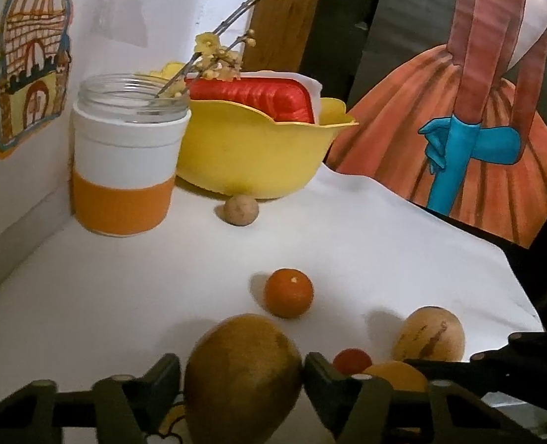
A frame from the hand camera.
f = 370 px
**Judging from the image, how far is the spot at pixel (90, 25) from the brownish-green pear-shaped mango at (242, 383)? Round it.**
That's roughly 25 centimetres.

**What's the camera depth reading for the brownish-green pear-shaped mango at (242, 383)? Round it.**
Its depth is about 12 centimetres.

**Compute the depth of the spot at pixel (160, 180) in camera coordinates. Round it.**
25 centimetres.

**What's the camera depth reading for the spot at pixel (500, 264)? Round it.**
About 42 centimetres from the camera.

